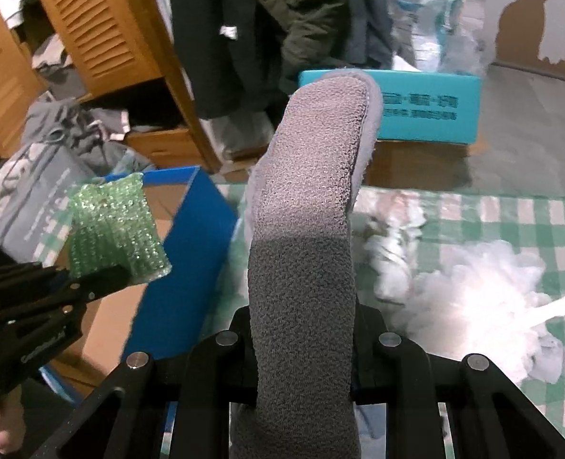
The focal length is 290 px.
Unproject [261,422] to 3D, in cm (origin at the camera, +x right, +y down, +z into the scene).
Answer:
(-0.7, 5.2, 6.6)

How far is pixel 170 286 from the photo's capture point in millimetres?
286

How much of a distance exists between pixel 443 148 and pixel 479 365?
1.881ft

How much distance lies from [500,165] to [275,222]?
1.02 m

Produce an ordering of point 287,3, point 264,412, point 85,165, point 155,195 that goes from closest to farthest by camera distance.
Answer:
1. point 264,412
2. point 155,195
3. point 287,3
4. point 85,165

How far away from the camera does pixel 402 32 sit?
418 millimetres

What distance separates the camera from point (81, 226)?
188 millimetres

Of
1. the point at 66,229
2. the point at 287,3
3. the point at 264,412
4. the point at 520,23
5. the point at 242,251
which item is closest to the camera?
the point at 264,412

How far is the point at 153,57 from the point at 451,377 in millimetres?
886

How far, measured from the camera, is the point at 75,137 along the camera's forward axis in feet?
2.79

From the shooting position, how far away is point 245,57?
1.803 ft

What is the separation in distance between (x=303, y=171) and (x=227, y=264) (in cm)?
30.4

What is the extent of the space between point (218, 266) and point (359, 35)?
1.522 ft

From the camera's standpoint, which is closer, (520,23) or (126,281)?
(126,281)

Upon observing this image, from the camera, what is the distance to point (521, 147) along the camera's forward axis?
783mm

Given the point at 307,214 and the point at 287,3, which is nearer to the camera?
the point at 307,214

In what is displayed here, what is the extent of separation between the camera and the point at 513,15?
80.6 centimetres

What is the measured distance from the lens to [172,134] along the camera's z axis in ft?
3.02

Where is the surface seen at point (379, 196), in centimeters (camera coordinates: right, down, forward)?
(12.0, -4.0, 34.7)

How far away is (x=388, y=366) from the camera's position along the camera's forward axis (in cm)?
7.2

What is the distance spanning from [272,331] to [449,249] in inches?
12.96

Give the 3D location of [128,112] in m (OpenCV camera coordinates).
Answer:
(-0.636, -0.461, 1.012)

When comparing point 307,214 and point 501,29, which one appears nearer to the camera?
point 307,214
